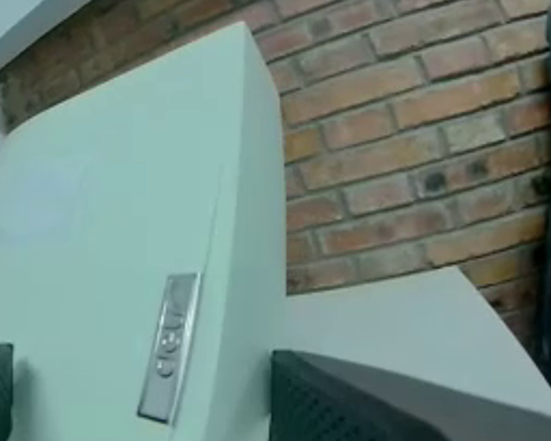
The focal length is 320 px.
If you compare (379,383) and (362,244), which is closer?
(379,383)

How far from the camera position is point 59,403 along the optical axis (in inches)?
2.89

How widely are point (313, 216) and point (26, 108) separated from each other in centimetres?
69.3

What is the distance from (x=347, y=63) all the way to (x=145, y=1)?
389mm

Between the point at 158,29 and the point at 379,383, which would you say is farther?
the point at 158,29

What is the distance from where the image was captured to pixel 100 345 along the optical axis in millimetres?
81

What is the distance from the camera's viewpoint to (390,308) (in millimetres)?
525

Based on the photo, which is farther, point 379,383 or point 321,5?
point 321,5

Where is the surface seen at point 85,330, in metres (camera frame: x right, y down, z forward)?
(-0.054, 0.035, 0.084)

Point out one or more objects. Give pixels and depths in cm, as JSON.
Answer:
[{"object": "sheet", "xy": [110, 291], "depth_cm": 8.8}]

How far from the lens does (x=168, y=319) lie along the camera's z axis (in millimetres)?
80

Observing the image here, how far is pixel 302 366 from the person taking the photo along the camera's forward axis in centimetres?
8.3

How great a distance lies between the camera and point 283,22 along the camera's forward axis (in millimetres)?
510

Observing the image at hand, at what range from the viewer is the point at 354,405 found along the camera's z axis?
65mm

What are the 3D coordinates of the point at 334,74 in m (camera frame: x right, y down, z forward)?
(0.107, -0.232, 0.528)

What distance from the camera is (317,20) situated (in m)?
0.505

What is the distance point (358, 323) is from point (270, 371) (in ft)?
1.459

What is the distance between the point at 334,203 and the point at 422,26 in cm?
31.8
